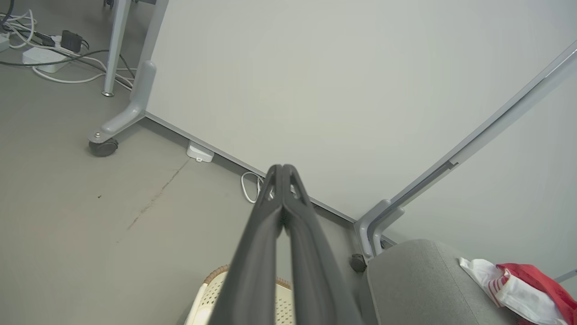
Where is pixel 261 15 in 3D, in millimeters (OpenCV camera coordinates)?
(-71, -365, 564)

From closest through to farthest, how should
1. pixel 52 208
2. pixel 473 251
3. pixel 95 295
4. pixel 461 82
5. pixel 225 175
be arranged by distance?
1. pixel 95 295
2. pixel 52 208
3. pixel 461 82
4. pixel 225 175
5. pixel 473 251

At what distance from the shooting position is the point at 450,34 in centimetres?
56.1

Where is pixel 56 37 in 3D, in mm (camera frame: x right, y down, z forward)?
(-908, -464, 799)

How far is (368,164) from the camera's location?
0.791 m

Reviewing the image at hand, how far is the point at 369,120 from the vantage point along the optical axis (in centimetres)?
70.2

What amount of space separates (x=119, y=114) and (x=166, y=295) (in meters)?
0.525

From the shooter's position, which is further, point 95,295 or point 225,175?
point 225,175

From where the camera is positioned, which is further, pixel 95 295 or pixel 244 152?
pixel 244 152

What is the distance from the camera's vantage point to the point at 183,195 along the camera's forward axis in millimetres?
666

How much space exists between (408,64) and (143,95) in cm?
80.2

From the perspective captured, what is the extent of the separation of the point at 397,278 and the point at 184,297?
1.760ft

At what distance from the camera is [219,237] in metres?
0.633

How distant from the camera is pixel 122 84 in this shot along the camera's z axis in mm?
879

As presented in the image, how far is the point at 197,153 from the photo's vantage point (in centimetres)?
79.6

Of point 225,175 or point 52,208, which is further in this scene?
point 225,175

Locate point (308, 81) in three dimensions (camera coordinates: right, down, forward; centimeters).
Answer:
(5.9, -21.8, 64.9)

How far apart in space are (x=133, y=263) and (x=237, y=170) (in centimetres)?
46.4

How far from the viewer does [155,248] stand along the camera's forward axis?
0.519m

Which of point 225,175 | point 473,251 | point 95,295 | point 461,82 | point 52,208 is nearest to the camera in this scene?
point 95,295

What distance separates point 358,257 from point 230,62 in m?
0.824

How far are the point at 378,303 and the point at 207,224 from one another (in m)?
0.526

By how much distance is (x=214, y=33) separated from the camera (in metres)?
0.593
